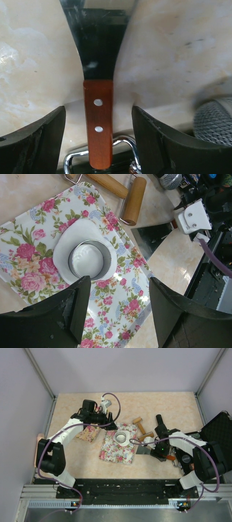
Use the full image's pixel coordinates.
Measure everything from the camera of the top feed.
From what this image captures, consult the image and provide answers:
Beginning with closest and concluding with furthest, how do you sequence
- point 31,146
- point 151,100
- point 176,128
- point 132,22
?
point 31,146 < point 132,22 < point 151,100 < point 176,128

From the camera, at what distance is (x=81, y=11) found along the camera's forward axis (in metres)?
0.10

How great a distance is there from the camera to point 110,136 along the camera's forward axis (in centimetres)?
14.4

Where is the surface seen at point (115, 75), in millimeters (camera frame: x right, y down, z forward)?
(0, -9, 128)

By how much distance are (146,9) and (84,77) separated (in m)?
0.07

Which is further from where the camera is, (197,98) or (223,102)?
(197,98)

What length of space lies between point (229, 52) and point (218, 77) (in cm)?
2.3

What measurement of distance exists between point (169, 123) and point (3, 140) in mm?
151

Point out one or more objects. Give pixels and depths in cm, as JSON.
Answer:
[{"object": "scraper", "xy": [97, 39], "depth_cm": 10.7}]

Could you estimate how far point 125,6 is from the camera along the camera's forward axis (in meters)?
0.10

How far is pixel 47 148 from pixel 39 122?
1.7cm

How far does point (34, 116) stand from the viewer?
0.16 meters

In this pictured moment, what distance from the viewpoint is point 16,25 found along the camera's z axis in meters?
0.10

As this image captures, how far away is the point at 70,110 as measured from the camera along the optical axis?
6.01 inches

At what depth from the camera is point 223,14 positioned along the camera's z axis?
102 millimetres

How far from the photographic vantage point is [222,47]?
4.60 inches

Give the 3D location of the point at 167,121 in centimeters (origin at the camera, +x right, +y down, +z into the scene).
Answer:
(5.4, 3.7, 17.0)

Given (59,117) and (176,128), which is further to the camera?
(176,128)
